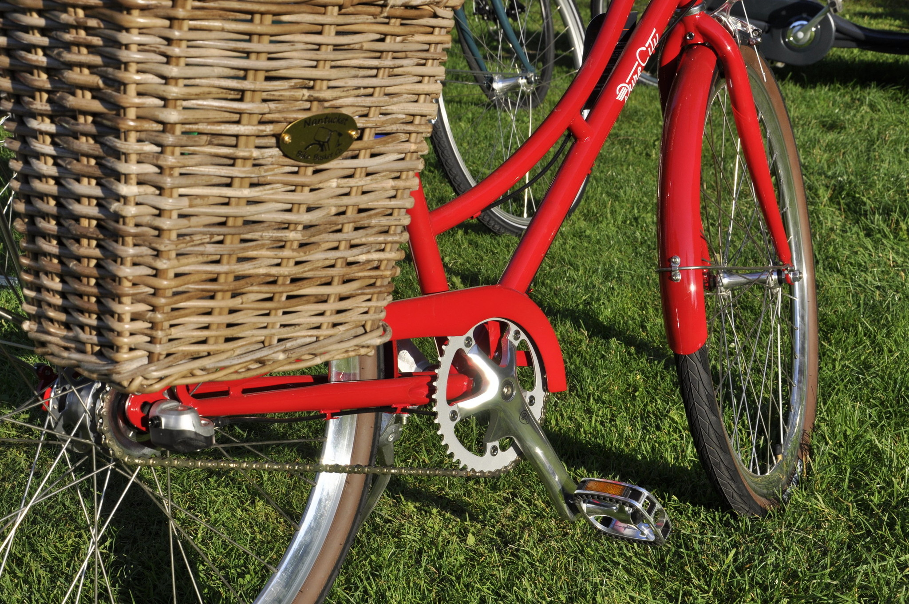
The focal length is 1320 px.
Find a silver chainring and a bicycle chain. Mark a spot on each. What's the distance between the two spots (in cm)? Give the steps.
Silver chainring: pixel (486, 391), depth ≈ 162.7 cm
Bicycle chain: pixel (277, 466), depth ≈ 150.0 cm
Offset in the image plane ≈ 25.3 cm
Depth offset = 162.7 - 150.0 = 12.7 cm
Total distance = √(offset in the image plane² + depth offset²) = √(25.3² + 12.7²) = 28.3 cm
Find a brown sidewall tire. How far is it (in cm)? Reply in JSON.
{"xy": [700, 359], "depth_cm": 172.4}
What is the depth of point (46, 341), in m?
1.304
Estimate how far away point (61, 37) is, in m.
1.198
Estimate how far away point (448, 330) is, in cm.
159.4
